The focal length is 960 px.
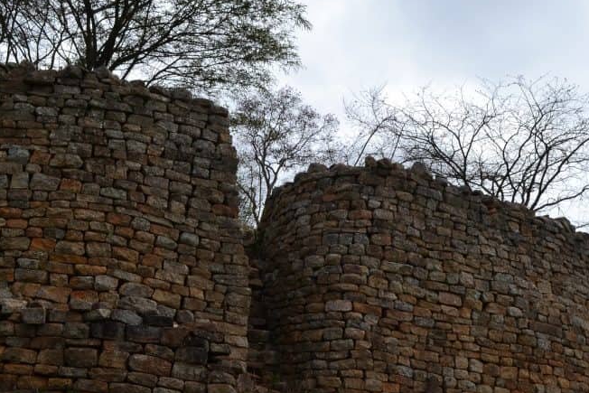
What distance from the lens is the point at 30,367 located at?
28.7ft

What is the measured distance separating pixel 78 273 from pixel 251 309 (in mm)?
2946

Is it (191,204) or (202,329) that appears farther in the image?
(191,204)

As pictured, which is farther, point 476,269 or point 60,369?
point 476,269

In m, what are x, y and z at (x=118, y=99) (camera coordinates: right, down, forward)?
(-2.00, -1.10, 11.02)

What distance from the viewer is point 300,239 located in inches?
490

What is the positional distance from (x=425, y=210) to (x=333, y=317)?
2.19 meters

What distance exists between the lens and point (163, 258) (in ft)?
34.1

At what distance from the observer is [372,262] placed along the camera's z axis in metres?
12.0

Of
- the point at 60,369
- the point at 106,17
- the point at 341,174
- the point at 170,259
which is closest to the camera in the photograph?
the point at 60,369

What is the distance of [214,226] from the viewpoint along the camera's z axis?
35.5ft

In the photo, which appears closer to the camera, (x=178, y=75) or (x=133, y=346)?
(x=133, y=346)

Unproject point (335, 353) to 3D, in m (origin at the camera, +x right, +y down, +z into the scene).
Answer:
(0.49, 1.86, 11.36)

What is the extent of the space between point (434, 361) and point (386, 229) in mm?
1786

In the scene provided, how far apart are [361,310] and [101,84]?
406 centimetres

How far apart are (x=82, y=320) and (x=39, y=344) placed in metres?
0.44

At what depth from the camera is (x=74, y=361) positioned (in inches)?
344

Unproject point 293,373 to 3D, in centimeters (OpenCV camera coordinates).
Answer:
(-1, 212, 1148)

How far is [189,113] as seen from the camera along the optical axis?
11.3 meters

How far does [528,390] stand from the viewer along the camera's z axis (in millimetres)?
12629

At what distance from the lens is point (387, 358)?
1150 cm

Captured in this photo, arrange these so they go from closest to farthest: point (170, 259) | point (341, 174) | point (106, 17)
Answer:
1. point (170, 259)
2. point (341, 174)
3. point (106, 17)

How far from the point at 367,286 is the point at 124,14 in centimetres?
674
